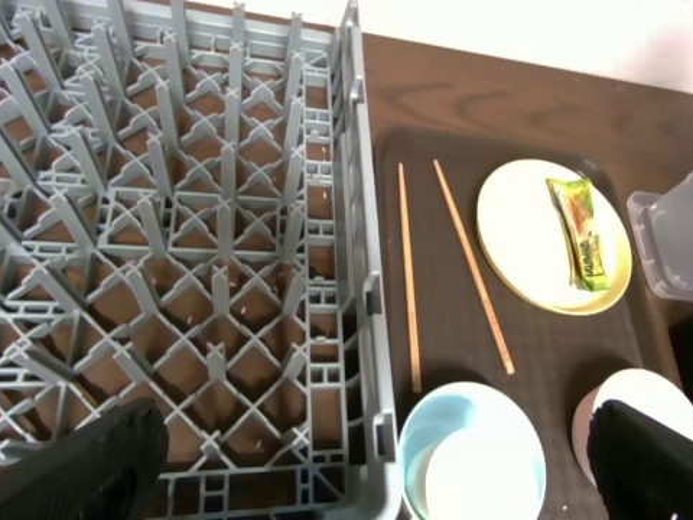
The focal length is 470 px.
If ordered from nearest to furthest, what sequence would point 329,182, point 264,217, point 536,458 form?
point 536,458 < point 264,217 < point 329,182

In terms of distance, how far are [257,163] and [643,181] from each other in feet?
1.59

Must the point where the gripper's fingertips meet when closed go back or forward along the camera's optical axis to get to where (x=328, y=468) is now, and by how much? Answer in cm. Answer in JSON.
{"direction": "forward", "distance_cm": 25.6}

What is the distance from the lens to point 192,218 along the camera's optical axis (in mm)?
404

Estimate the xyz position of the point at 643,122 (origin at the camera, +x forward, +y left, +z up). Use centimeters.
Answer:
(63.4, -41.8, 19.4)

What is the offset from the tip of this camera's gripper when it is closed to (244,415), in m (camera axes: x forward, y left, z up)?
(0.255, 0.079, -0.081)

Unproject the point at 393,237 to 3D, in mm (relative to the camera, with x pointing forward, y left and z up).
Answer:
(462, -47, 22)

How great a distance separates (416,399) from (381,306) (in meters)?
0.12

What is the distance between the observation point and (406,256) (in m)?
0.45

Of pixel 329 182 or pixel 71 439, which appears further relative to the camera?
pixel 329 182

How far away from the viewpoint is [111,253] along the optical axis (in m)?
0.39

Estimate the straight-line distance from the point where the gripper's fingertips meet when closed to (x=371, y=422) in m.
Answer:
0.22

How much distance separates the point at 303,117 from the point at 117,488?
436mm

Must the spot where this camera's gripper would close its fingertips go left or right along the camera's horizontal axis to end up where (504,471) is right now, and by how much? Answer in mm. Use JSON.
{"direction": "right", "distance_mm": 101}

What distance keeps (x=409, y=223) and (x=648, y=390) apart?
270mm

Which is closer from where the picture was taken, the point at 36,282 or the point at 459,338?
the point at 36,282

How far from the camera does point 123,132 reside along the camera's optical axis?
0.43 m

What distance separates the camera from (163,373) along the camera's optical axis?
1.187 ft

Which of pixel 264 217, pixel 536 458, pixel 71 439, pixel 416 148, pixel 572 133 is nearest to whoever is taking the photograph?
pixel 71 439

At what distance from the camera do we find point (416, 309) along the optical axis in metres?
0.43

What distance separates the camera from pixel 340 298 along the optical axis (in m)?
0.40

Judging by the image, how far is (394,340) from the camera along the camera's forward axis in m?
0.42

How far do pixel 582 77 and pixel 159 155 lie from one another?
58.3 centimetres

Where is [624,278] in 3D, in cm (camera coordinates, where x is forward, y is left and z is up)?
(48.4, -29.7, -1.9)

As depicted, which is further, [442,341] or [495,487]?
[442,341]

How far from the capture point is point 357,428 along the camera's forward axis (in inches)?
14.07

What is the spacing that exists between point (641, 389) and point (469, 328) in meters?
0.16
